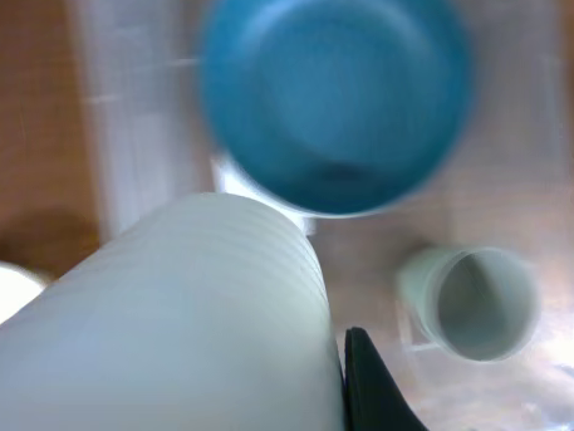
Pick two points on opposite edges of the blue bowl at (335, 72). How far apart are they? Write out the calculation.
Actual span ≈ 20.7 cm
Edges: (202, 97), (470, 97)
Apparent span = 470 - 202 = 268 px
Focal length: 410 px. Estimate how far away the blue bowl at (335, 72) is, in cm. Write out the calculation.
Depth = focal length * actual span / apparent span = 410 * 20.7 / 268 = 31.7 cm
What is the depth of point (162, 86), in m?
0.36
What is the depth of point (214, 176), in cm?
36.1
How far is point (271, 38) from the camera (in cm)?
33.2
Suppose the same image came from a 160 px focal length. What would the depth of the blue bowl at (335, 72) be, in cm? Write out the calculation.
Depth = focal length * actual span / apparent span = 160 * 20.7 / 268 = 12.4 cm
